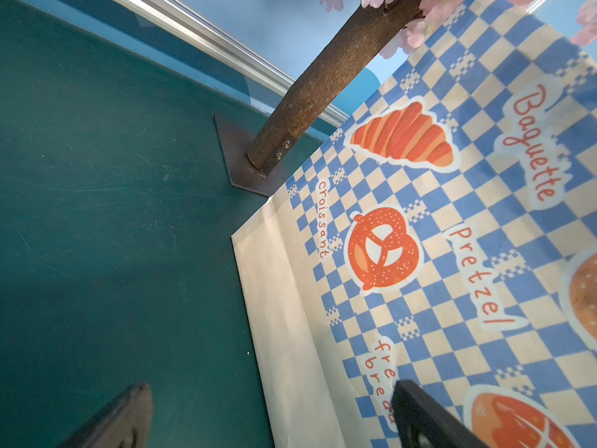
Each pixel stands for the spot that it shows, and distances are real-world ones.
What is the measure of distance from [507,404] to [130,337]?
0.743 feet

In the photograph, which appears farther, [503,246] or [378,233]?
[378,233]

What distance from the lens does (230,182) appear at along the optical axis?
0.34 meters

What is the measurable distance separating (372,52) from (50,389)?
1.333 feet

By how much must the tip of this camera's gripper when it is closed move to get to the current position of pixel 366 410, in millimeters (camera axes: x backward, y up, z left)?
(-64, -53, -52)

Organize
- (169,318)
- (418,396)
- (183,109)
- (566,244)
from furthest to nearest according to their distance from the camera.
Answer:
(183,109)
(169,318)
(566,244)
(418,396)

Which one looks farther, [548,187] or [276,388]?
[276,388]

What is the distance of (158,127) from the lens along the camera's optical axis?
0.30 metres

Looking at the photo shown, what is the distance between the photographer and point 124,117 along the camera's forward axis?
27.0 cm

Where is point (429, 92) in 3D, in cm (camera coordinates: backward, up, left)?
(-16.4, 7.3, -7.8)

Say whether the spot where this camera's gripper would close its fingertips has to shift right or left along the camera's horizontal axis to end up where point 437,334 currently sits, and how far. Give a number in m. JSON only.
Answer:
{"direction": "right", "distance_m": 0.084}

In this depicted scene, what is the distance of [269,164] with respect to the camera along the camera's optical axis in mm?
393

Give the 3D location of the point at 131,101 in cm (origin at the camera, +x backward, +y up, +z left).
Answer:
(-29.0, 13.8, 20.2)

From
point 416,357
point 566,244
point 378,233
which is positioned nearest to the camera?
point 566,244

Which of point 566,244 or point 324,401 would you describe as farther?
point 324,401

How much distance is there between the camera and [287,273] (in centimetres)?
21.7

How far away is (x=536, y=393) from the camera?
4.55 inches

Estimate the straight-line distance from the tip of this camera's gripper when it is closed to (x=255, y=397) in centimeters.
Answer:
15.7

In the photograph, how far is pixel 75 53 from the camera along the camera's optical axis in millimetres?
268

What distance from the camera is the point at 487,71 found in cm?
14.7

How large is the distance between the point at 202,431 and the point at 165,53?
44.6 centimetres

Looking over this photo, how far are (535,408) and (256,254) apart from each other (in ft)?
0.67

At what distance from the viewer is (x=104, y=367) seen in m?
0.15

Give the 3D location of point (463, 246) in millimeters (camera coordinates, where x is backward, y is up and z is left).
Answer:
(-142, -12, -87)

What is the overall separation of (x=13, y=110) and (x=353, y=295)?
0.31 m

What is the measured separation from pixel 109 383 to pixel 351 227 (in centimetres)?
19.2

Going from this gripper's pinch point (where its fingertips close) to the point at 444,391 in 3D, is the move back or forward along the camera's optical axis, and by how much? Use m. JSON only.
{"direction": "forward", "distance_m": 0.043}
